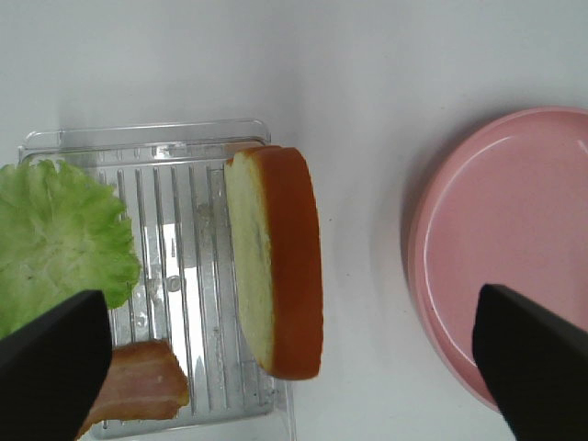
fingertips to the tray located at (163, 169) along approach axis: 7.2 inches.
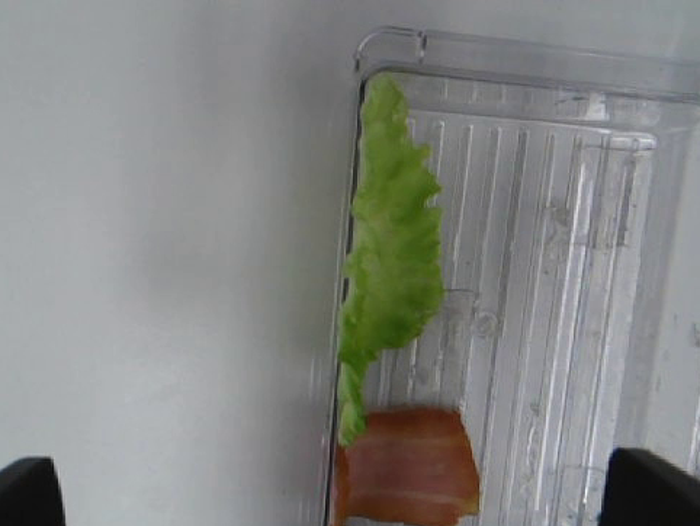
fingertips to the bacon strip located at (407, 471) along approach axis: 5.6 inches.
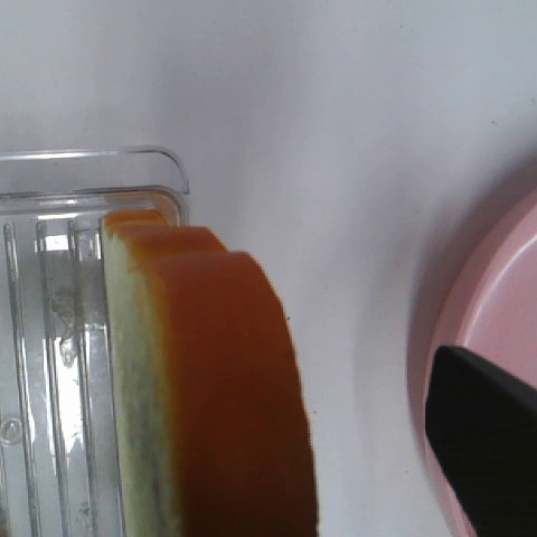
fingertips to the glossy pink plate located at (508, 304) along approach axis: 3.7 inches.
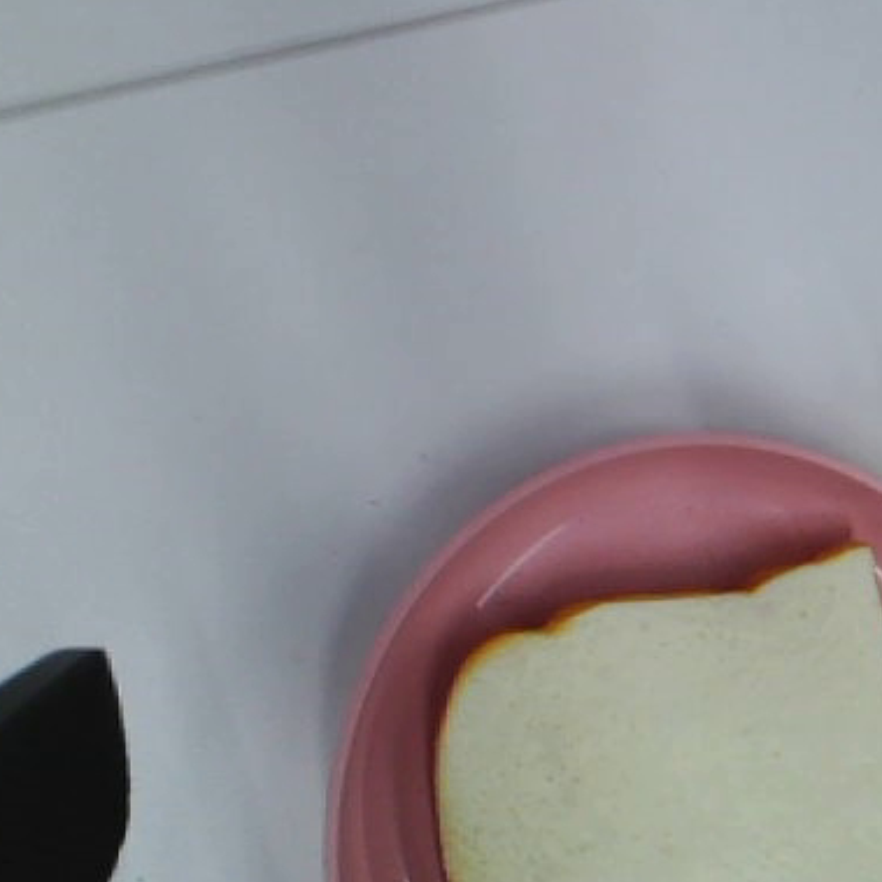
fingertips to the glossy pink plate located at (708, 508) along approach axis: 7.9 inches.
